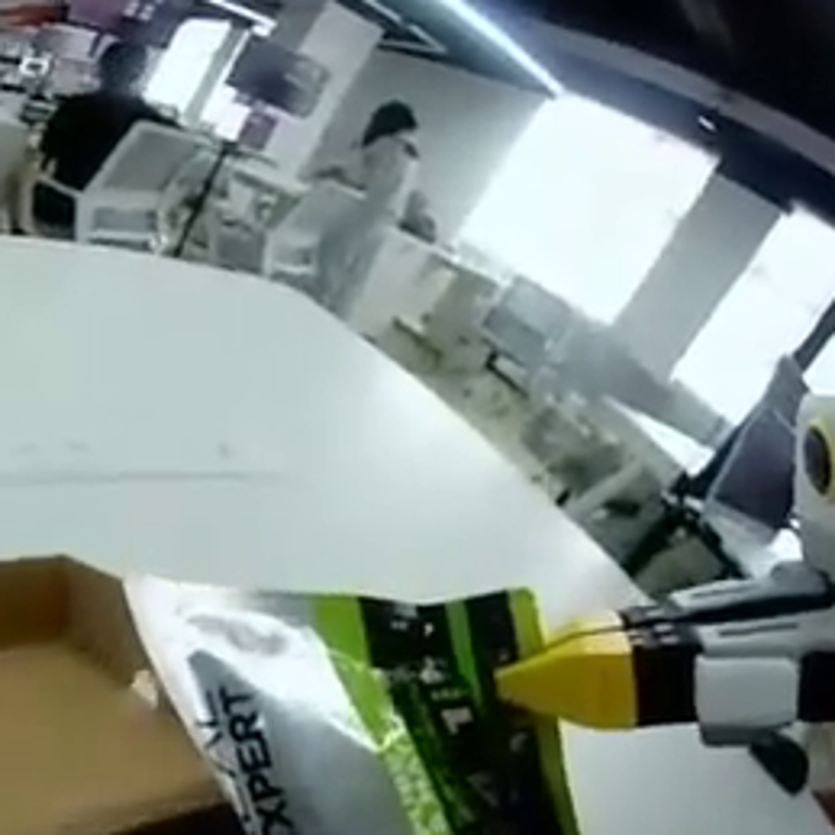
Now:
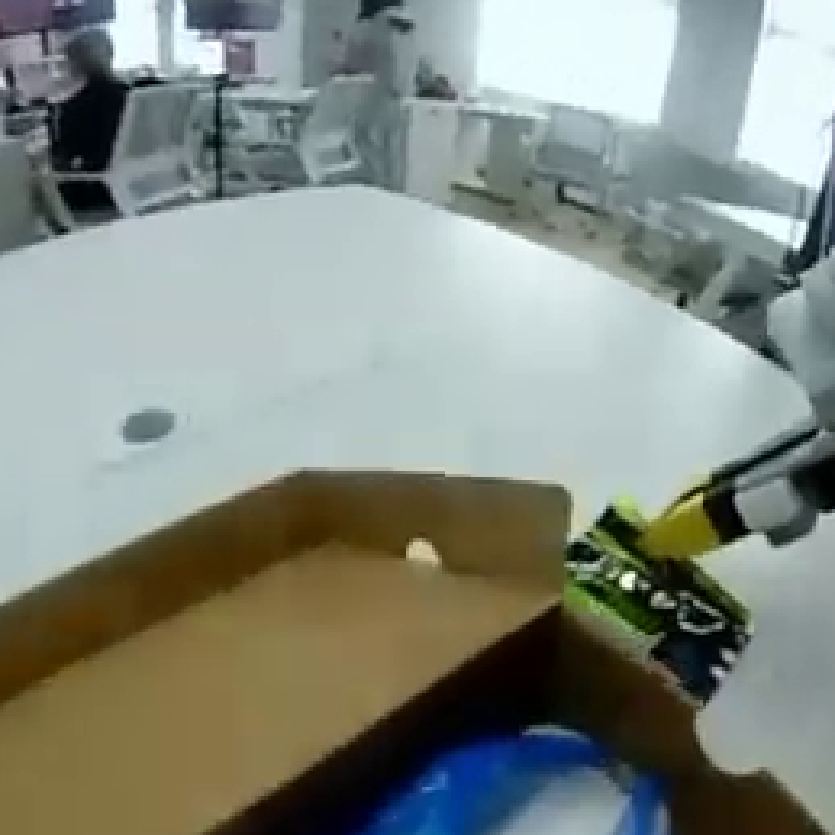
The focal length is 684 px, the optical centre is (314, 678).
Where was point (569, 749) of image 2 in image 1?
out of view
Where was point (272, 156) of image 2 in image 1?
[239, 236]
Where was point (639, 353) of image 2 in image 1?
[492, 534]
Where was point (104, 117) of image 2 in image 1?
[102, 138]
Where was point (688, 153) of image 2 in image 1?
[627, 358]
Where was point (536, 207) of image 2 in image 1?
[462, 367]
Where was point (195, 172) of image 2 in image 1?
[161, 224]
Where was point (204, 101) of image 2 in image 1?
[203, 160]
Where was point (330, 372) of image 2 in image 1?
[163, 462]
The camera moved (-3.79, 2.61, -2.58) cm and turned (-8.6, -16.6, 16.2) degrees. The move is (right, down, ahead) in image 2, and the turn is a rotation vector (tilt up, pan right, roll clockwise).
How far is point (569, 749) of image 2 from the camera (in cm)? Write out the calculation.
In image 1: out of view, so can't triangulate
Depth ≈ 22.9 cm
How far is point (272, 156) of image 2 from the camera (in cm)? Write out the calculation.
In image 1: (239, 236)
Lens distortion: too large to triangulate
Depth ≈ 245.0 cm
